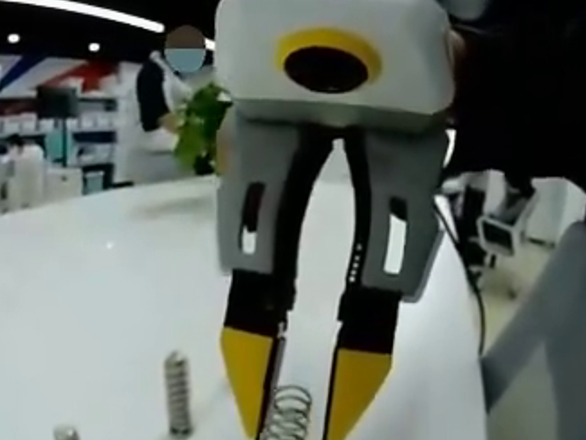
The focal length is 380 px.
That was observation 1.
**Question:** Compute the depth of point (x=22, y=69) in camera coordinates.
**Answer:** 3.913 metres.

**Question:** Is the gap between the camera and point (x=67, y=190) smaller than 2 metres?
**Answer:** No.

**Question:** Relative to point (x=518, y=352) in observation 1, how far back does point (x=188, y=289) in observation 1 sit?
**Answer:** 0.159 metres.

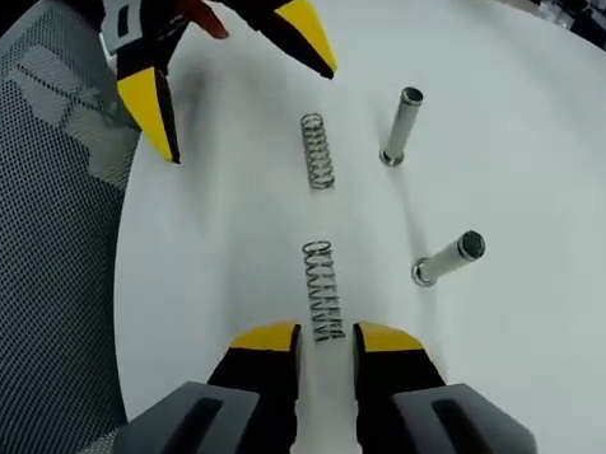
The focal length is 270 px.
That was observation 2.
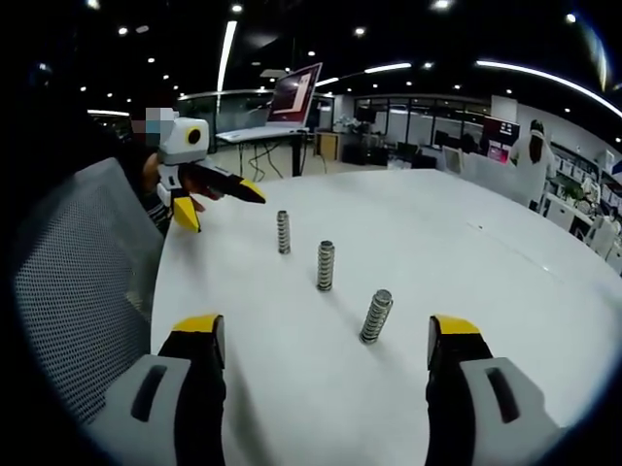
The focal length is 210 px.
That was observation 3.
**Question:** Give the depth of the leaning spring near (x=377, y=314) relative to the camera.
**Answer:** 0.137 metres.

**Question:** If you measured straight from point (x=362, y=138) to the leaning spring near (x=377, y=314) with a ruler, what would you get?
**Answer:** 5.037 metres.

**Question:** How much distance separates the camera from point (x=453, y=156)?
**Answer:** 1.962 metres.

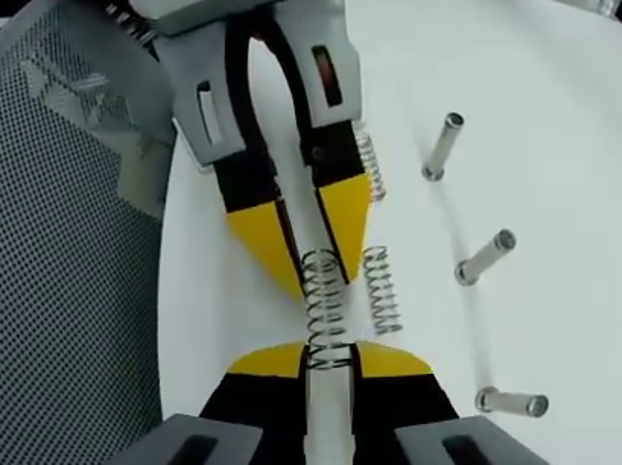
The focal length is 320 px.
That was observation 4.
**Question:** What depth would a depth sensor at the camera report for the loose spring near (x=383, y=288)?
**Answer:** 0.191 metres.

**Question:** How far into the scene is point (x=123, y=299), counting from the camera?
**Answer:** 0.202 metres.

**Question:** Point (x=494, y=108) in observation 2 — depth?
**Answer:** 0.180 metres.

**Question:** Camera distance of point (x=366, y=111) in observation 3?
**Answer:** 4.581 metres.

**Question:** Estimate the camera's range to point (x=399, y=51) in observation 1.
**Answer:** 0.090 metres.

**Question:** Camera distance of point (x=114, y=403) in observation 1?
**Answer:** 0.226 metres.

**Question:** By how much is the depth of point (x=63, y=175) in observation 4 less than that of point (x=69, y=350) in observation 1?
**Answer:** 0.116 metres.

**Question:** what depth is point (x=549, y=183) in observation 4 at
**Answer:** 0.212 metres.

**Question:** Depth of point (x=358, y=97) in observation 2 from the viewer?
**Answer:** 0.190 metres.

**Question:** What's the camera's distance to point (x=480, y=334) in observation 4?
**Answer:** 0.173 metres.

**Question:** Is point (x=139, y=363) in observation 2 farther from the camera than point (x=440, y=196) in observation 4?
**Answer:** No.

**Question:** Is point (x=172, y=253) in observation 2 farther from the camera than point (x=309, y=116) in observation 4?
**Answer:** Yes.

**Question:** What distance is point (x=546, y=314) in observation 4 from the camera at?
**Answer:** 0.171 metres.

